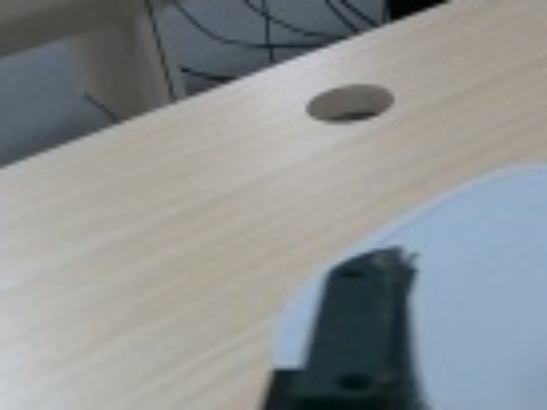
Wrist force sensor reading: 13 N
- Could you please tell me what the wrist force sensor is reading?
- The wrist force sensor is reading 13 N.
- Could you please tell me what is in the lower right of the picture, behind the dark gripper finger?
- It is a pale, flat object with a rounded edge.
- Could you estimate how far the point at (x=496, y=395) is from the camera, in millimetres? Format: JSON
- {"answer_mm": 119}
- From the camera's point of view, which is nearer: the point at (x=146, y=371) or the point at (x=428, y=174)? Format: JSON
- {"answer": "point at (x=146, y=371)"}
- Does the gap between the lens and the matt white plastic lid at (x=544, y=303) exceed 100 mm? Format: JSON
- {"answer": true}
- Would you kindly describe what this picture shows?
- The picture shows a dark gripper finger in front of a pale rounded object on a light wood-grain desk, with a hole in the desktop and dark cables beyond it.
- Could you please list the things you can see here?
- I can see a light wood-grain desktop with a hole in it, a pale rounded object, a dark gripper finger and some dark cables.
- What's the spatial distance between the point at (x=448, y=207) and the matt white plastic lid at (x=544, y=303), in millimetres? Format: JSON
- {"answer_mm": 37}
